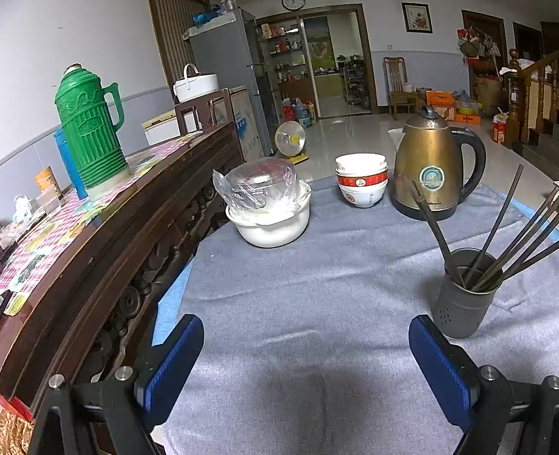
Prompt: Is it the spot at pixel (399, 173) or the spot at pixel (322, 74) that's closer to the camera?
Response: the spot at pixel (399, 173)

Prompt: Is it more than 58 centimetres from the camera to the spot at pixel (339, 315)? Answer yes or no.
Response: no

Prompt: Is the spot at pixel (99, 363) nearer the camera than the spot at pixel (250, 55) is? Answer yes or no.
Response: yes

Prompt: How far from the camera would you say the spot at pixel (183, 413) is? A rough figure will do.
Response: 28 centimetres

